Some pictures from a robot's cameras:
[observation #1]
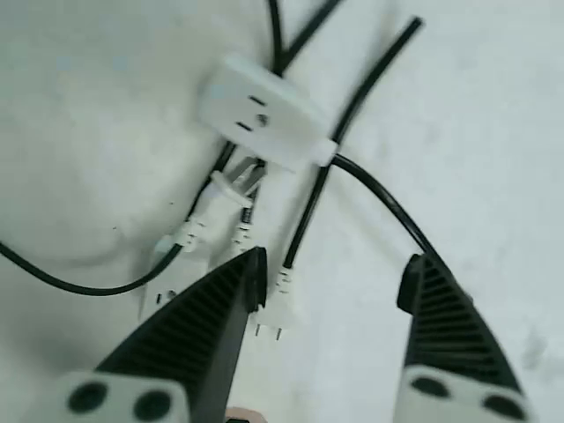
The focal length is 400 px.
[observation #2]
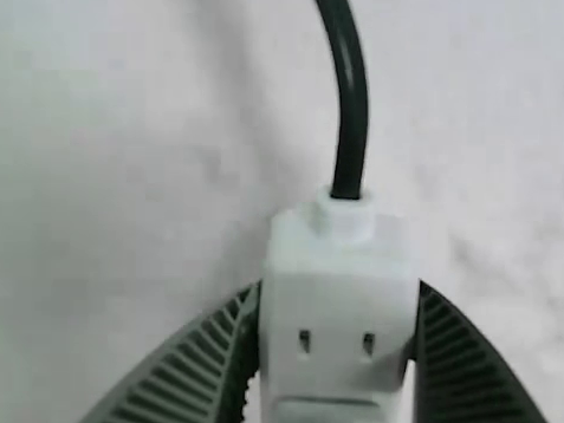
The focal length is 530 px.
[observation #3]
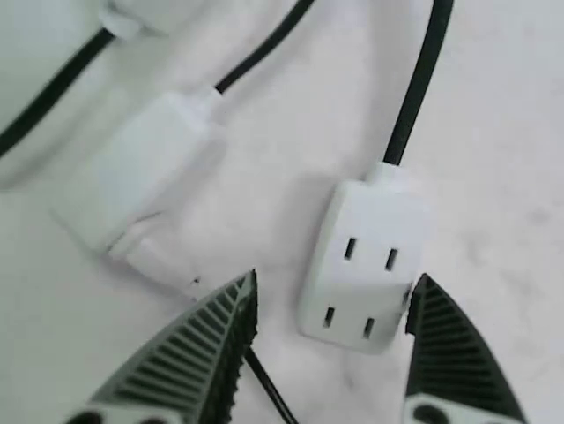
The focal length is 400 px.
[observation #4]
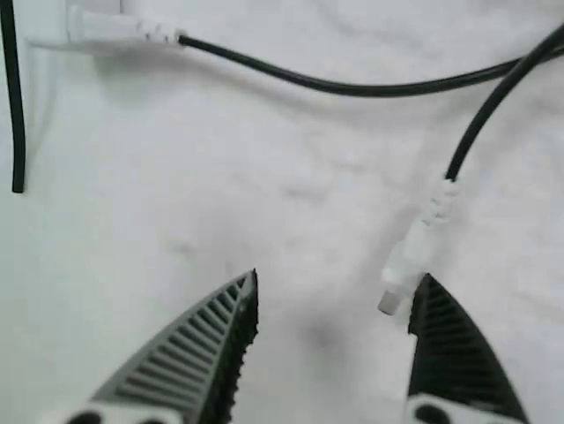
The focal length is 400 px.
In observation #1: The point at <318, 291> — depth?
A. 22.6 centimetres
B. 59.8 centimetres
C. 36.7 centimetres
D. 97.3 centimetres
A.
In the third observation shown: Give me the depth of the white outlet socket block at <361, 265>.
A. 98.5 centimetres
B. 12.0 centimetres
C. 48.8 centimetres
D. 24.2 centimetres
B.
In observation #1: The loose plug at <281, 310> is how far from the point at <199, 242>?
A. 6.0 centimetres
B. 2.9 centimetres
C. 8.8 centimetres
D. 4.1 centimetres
A.
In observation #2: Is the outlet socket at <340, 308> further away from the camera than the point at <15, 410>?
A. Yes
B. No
B.
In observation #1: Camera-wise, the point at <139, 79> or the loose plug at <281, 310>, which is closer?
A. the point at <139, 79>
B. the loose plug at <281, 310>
A.
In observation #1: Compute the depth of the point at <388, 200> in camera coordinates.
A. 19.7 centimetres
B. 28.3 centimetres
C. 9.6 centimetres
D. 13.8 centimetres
A.
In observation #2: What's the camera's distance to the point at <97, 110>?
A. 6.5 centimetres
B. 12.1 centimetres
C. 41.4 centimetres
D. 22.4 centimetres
B.
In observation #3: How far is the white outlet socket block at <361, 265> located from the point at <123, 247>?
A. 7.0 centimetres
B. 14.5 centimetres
A.
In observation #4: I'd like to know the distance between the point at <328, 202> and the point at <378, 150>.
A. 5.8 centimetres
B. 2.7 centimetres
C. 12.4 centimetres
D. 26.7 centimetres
B.
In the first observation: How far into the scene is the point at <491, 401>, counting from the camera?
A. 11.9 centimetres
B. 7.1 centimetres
B.
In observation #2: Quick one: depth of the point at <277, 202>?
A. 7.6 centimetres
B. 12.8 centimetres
B.
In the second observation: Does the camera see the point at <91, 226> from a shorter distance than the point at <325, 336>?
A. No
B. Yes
A.
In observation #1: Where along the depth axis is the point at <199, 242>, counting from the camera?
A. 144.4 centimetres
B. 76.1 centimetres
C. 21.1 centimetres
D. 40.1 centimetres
C.
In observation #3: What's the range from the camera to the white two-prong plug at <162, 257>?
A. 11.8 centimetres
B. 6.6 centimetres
A.
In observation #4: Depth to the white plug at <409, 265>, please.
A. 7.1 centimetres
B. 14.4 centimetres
B.
